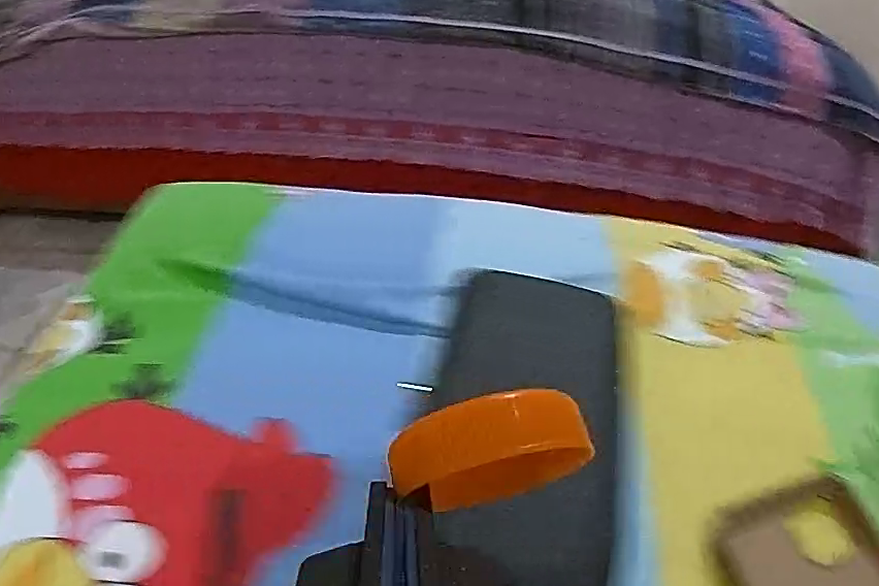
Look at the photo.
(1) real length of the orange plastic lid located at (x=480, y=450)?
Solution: around 3.6 centimeters
